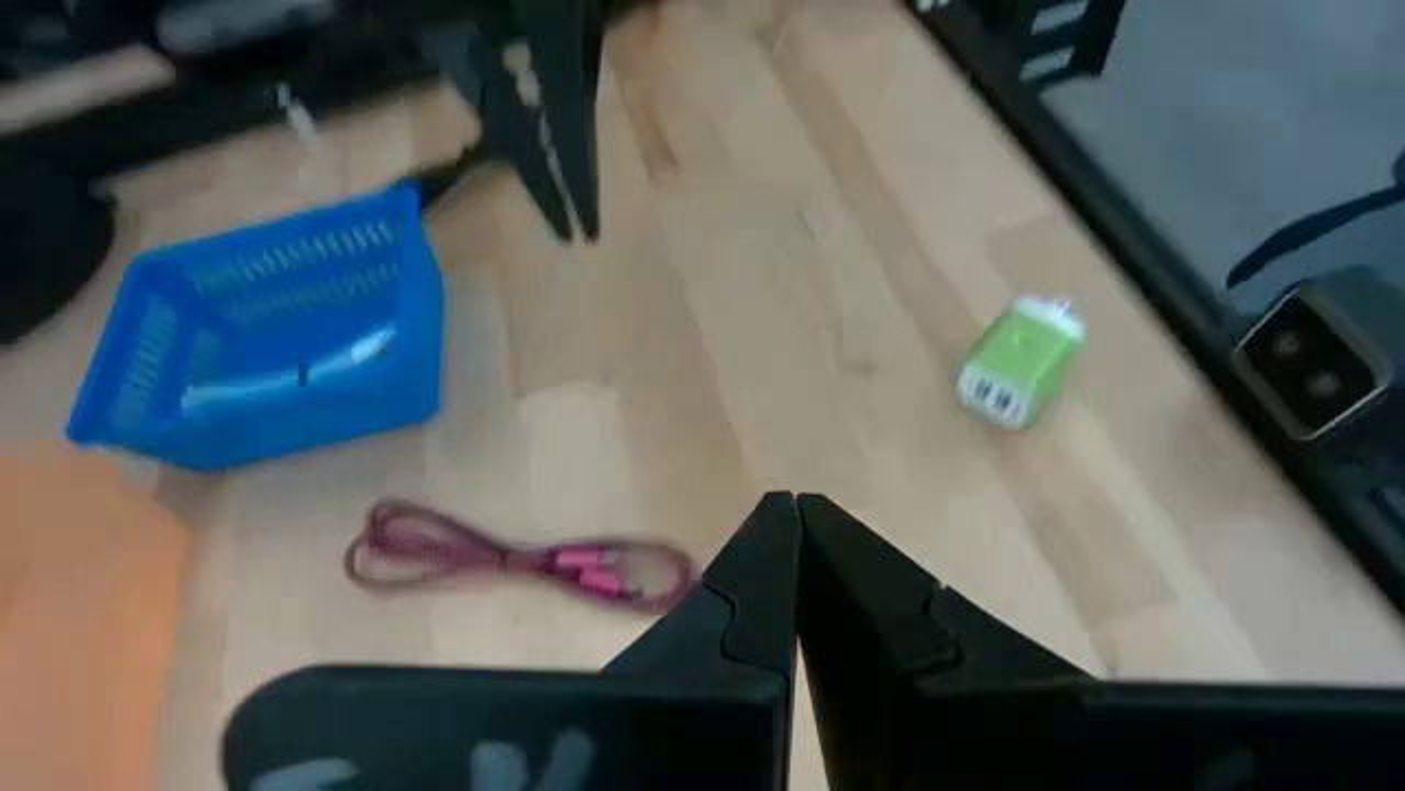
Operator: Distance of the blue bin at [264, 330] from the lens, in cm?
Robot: 39.0 cm
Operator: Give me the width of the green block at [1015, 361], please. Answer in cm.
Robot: 3.9 cm
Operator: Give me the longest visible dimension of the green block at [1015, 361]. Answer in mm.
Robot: 55 mm
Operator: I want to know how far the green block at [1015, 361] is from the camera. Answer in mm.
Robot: 273 mm
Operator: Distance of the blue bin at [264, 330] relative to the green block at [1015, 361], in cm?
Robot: 38.3 cm
